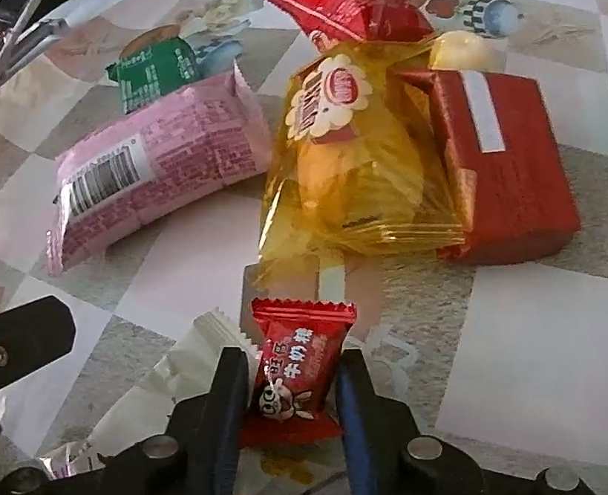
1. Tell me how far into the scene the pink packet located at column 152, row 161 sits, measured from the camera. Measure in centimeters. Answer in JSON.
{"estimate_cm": 16.4}
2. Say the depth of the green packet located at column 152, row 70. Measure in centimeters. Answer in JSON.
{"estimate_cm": 22.1}
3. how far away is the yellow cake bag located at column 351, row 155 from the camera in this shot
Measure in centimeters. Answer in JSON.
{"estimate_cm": 13.5}
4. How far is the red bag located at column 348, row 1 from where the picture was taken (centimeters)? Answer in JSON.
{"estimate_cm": 18.1}
